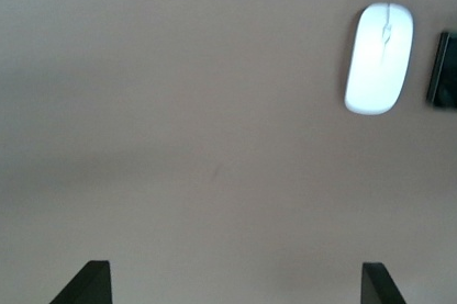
[INFO] pixel of the mouse: (379, 58)
